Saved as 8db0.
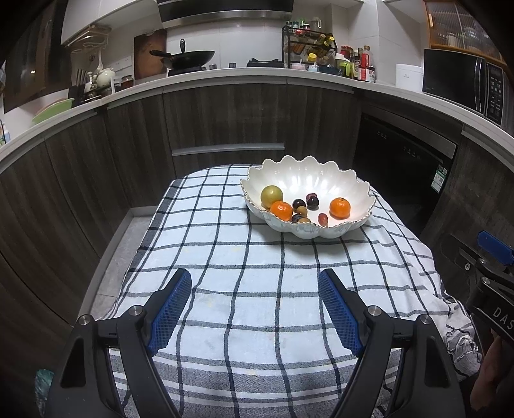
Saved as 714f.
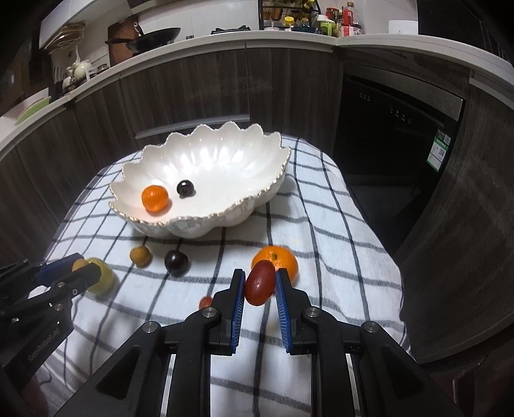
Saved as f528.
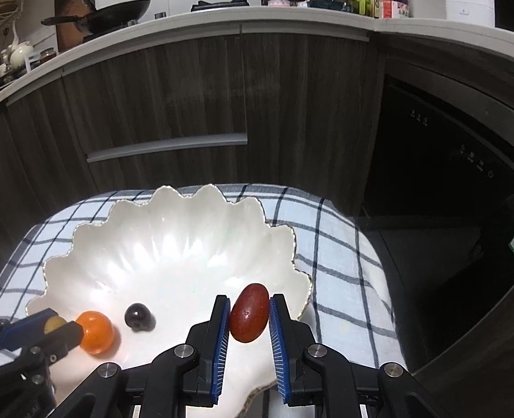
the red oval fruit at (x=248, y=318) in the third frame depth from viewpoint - 103 millimetres
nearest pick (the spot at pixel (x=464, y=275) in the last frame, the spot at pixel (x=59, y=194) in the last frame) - the spot at pixel (x=464, y=275) in the last frame
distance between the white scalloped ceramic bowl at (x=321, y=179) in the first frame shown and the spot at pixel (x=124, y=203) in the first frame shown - 1133 millimetres
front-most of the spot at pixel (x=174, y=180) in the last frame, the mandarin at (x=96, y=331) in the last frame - the mandarin at (x=96, y=331) in the last frame
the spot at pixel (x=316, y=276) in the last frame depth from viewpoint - 274 millimetres
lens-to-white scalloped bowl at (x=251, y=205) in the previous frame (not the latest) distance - 206 millimetres
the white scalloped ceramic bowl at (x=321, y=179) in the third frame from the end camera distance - 483 millimetres
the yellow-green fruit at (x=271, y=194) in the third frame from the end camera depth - 392 millimetres
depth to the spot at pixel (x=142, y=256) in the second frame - 210 millimetres
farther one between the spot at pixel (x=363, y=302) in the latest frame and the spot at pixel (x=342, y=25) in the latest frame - the spot at pixel (x=342, y=25) in the latest frame
